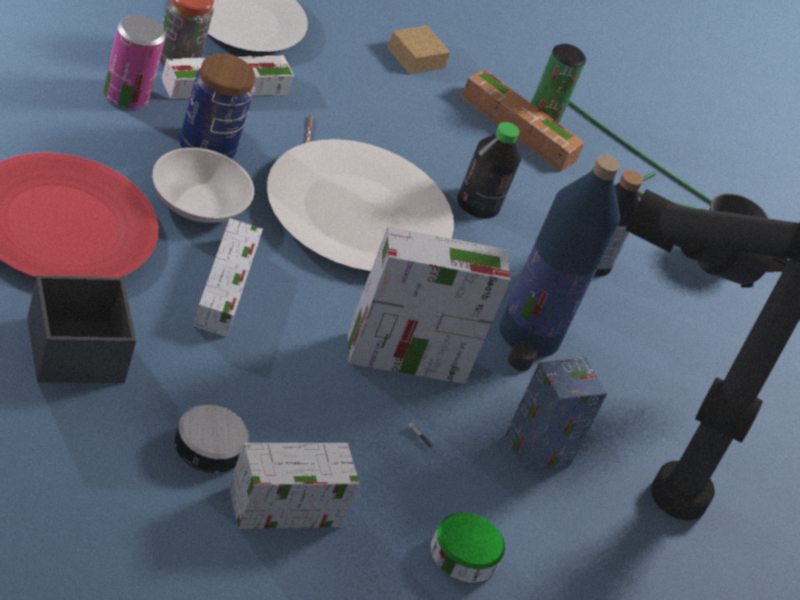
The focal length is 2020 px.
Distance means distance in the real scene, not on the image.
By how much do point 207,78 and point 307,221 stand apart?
237mm

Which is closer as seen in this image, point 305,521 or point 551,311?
point 305,521

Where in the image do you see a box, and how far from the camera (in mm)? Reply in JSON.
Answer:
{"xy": [555, 413], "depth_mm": 2480}

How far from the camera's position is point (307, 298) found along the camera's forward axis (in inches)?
104.99

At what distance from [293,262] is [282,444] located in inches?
16.29

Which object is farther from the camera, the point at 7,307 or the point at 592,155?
the point at 592,155

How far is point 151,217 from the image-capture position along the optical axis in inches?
105.18

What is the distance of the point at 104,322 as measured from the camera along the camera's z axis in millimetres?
2528

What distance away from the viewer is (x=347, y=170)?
2.870 meters

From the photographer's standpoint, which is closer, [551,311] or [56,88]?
[551,311]

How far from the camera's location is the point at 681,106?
127.10 inches

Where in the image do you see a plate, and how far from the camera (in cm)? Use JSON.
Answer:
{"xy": [72, 217], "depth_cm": 264.6}

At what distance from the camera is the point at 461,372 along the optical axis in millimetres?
2618

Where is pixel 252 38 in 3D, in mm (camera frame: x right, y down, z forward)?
(-221, -392, 3033)

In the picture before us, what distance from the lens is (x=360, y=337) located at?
2.568m

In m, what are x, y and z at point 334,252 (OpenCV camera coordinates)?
(-0.088, -0.064, 2.725)

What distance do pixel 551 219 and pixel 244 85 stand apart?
0.465 m

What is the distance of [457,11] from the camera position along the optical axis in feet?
10.641

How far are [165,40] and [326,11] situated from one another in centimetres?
33.6
